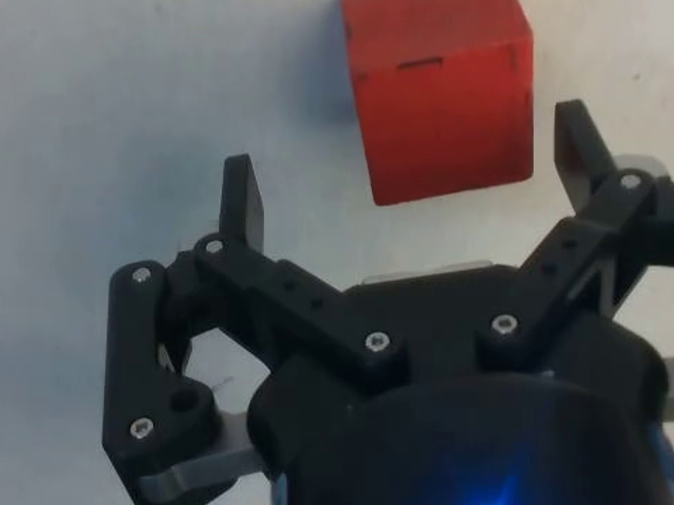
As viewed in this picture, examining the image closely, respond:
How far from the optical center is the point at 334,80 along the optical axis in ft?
0.960

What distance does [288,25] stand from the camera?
0.278 meters

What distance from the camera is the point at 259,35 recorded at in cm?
28.0

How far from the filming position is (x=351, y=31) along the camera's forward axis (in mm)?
248

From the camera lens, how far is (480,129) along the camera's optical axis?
0.247 m

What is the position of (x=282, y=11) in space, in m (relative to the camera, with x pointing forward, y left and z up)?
(0.274, 0.017, 0.077)

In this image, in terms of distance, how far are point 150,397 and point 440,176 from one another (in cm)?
13.6

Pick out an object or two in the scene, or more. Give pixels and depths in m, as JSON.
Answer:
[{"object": "cube", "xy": [437, 79], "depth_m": 0.236}]

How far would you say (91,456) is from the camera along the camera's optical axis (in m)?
0.437

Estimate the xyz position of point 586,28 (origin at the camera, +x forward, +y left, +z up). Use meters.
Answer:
(0.285, -0.081, 0.073)

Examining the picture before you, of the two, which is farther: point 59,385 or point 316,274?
point 59,385

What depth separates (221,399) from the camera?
407 mm

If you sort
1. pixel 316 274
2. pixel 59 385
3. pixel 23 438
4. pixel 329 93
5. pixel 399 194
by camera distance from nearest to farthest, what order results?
pixel 399 194, pixel 329 93, pixel 316 274, pixel 59 385, pixel 23 438

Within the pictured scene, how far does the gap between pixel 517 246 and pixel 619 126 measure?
0.207 feet

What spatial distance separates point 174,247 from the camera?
34.1 centimetres

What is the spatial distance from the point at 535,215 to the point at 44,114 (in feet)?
0.616

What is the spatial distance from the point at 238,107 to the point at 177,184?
0.137 feet

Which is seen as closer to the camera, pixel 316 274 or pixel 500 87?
pixel 500 87
